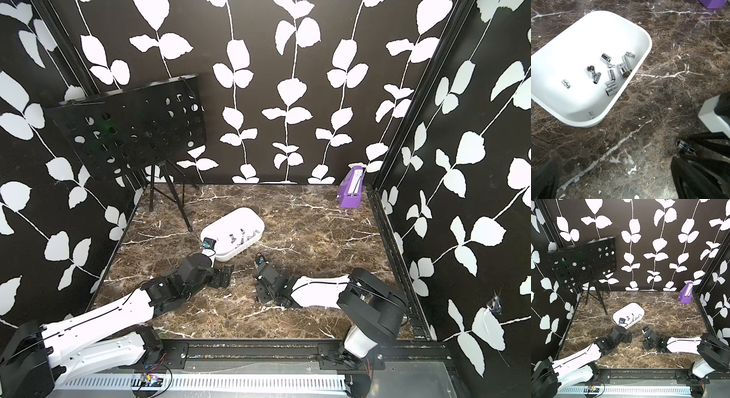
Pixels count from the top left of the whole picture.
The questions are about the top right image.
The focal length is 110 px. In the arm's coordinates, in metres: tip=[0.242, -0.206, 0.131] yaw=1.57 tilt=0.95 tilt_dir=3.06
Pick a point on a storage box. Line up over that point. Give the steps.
Storage box: pixel (556, 58)
Where the gripper would land: (610, 161)
Gap right in the picture ≈ -0.118 m
Gap up in the picture ≈ 0.179 m
Picture right, in the arm's axes = (cos(yaw), sin(yaw)) = (cos(1.57), sin(1.57)) = (0.001, 1.000)
Picture up, in the arm's axes = (-sin(yaw), cos(yaw)) = (-1.000, 0.001)
Move = gap right * picture right + gap up * picture up = -0.118 * (0.001, 1.000) + 0.179 * (-1.000, 0.001) = (-0.179, -0.118) m
New position = tip + move = (0.242, -0.206) + (-0.179, -0.118) = (0.063, -0.324) m
Length of the move = sqrt((-0.179)^2 + (-0.118)^2) = 0.214 m
Lined up before moving (within 0.02 m)? 0.214 >= 0.02, so no
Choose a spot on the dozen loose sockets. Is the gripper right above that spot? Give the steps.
Dozen loose sockets: pixel (611, 73)
Where the gripper would land: (610, 161)
Gap right in the picture ≈ -0.002 m
Gap up in the picture ≈ 0.172 m
Picture right, in the arm's axes = (cos(yaw), sin(yaw)) = (cos(1.57), sin(1.57)) = (0.001, 1.000)
Picture up, in the arm's axes = (-sin(yaw), cos(yaw)) = (-1.000, 0.001)
Move = gap right * picture right + gap up * picture up = -0.002 * (0.001, 1.000) + 0.172 * (-1.000, 0.001) = (-0.172, -0.002) m
New position = tip + move = (0.242, -0.206) + (-0.172, -0.002) = (0.070, -0.208) m
Length of the move = sqrt((-0.172)^2 + (-0.002)^2) = 0.172 m
Lined up (within 0.02 m)? 0.172 >= 0.02, so no
